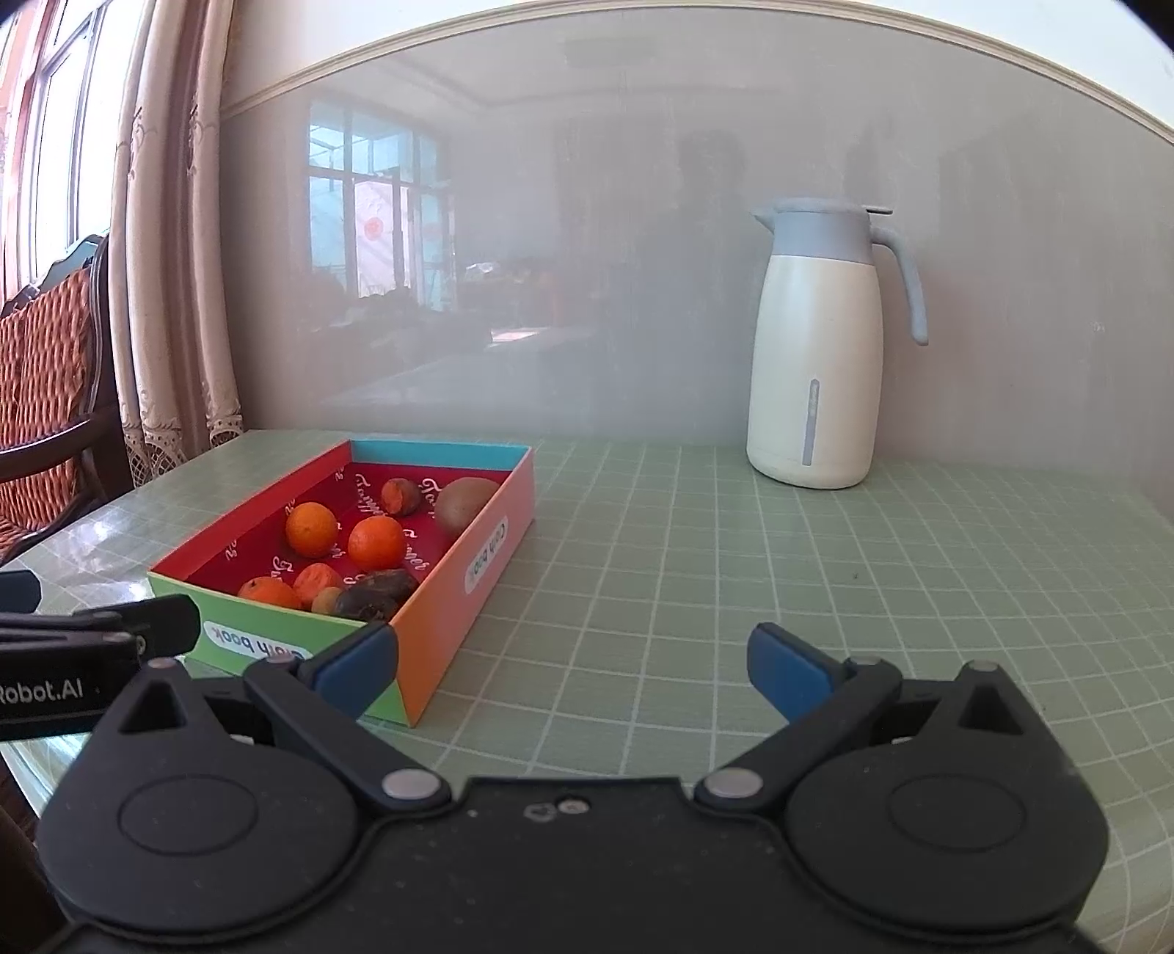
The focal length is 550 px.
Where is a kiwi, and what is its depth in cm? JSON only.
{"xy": [458, 505], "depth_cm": 36.2}
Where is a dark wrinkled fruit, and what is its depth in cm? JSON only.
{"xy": [376, 597], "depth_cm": 26.1}
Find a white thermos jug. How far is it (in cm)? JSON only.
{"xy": [817, 339], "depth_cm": 42.2}
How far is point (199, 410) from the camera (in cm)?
68.4
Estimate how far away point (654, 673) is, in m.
0.259
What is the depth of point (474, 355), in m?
0.636
